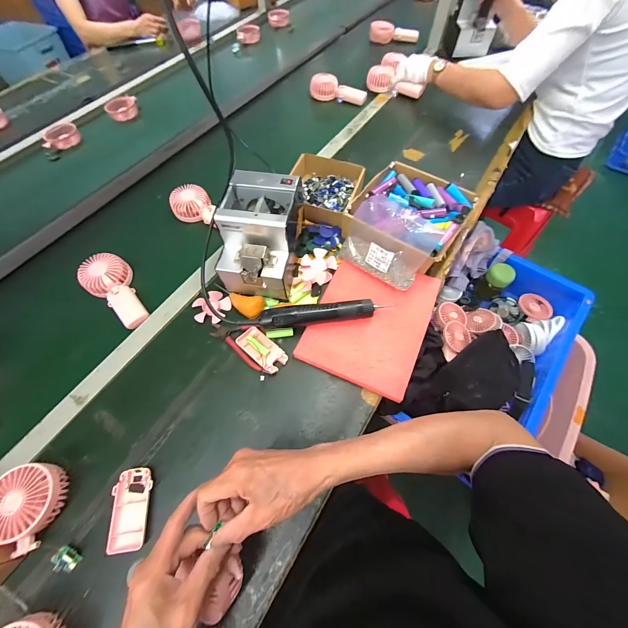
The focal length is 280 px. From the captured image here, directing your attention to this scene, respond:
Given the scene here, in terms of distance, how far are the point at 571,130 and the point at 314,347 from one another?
0.919 m

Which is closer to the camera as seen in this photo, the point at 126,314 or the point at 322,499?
the point at 322,499

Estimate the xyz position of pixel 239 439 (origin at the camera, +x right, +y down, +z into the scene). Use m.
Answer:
(-0.116, 0.196, 0.431)

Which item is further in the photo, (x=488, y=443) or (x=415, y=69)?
(x=415, y=69)

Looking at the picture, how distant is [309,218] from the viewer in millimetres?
614

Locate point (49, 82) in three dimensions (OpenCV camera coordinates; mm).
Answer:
(-877, -767, 919)

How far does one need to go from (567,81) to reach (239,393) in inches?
43.30

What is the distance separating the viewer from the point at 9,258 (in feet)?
1.963

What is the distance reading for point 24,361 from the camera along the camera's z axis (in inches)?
20.51

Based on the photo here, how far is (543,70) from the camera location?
66.5 cm

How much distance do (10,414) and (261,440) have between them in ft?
1.521

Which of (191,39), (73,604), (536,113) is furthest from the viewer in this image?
(191,39)

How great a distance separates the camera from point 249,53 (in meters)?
1.072

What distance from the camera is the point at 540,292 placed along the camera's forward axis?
2.562 feet

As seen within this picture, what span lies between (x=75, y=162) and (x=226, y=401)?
3.035 ft

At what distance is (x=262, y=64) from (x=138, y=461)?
1442 mm

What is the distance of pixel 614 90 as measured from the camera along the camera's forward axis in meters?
0.672

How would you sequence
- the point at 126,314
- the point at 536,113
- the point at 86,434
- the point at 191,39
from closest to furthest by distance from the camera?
the point at 86,434, the point at 126,314, the point at 536,113, the point at 191,39

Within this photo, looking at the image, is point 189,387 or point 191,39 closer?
point 189,387

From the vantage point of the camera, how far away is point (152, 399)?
18.29 inches

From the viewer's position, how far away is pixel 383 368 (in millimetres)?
471

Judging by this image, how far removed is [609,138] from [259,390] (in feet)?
7.765

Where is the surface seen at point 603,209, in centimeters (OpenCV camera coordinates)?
(178.8, -64.6, 171.0)
